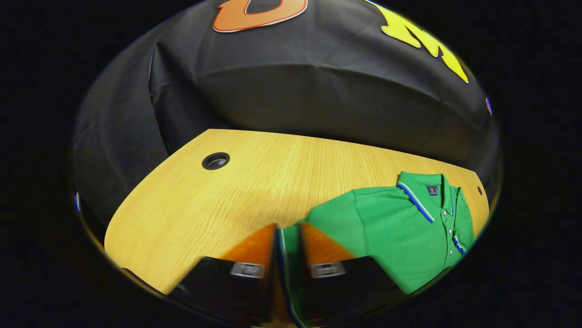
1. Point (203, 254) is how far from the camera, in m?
~0.10 meters
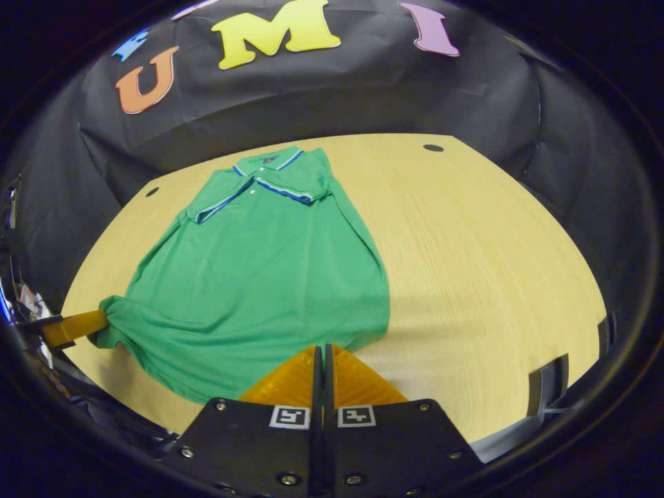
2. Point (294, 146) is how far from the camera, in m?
~0.52 meters
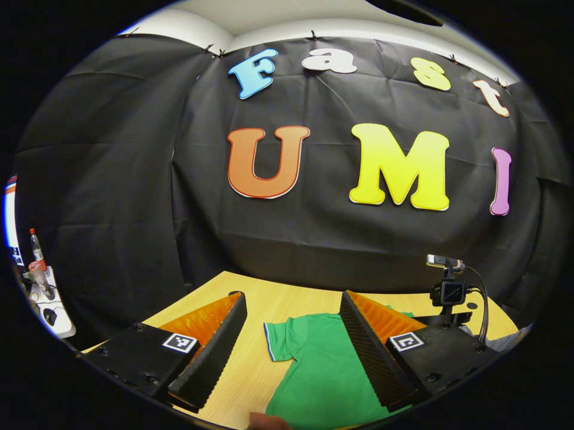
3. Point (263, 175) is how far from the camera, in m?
~0.65 meters
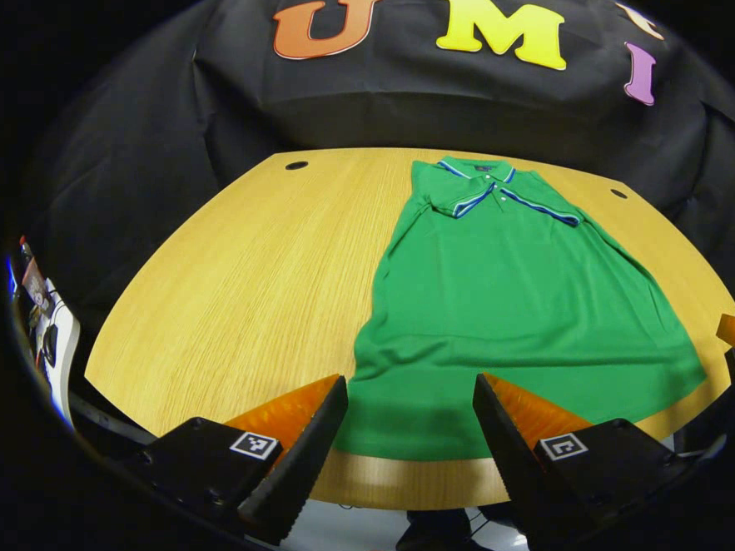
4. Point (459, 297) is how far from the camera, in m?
~0.23 meters
